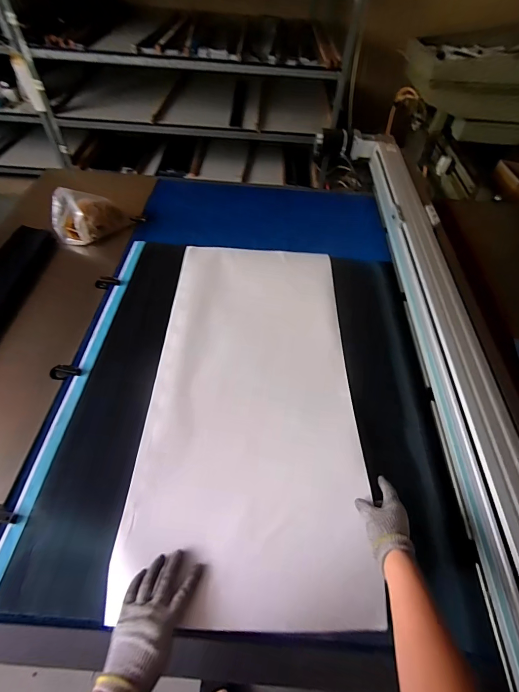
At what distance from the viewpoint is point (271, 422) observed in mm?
734

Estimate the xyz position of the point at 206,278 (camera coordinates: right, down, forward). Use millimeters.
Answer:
(-154, -196, 962)

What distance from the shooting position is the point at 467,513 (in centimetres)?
58.5

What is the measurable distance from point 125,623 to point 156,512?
6.66 inches

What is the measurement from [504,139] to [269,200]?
1.598 metres

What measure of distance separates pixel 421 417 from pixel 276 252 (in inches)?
25.05

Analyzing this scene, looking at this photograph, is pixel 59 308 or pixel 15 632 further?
pixel 59 308

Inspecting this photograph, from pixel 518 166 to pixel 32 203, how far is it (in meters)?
2.325

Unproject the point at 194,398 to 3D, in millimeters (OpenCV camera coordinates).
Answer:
(-148, 118, 753)

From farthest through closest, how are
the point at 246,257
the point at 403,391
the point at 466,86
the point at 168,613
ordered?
the point at 466,86
the point at 246,257
the point at 403,391
the point at 168,613

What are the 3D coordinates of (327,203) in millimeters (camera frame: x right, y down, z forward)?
(258, -539, 1255)

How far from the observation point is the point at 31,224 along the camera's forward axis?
3.677 ft

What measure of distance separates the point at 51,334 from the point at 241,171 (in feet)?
6.395

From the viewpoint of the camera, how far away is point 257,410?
75.1 cm

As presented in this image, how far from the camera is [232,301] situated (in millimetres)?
924

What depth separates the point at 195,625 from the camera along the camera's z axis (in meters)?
0.489

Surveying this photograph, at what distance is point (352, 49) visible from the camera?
171.3 centimetres

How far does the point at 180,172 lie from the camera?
2.301 m

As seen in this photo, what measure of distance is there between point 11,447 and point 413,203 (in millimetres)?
1219

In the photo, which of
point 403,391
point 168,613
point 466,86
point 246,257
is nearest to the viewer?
point 168,613

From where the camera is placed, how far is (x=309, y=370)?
80.4 centimetres

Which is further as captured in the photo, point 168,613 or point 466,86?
point 466,86

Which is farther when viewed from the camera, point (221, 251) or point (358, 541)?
point (221, 251)
